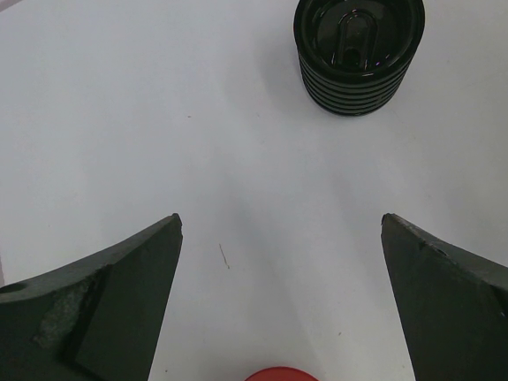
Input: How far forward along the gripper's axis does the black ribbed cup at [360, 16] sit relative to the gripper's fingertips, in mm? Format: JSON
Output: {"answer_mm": 183}
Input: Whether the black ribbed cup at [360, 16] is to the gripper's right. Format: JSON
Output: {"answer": true}
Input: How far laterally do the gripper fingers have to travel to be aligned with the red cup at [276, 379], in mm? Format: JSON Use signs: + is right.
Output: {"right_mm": -5}
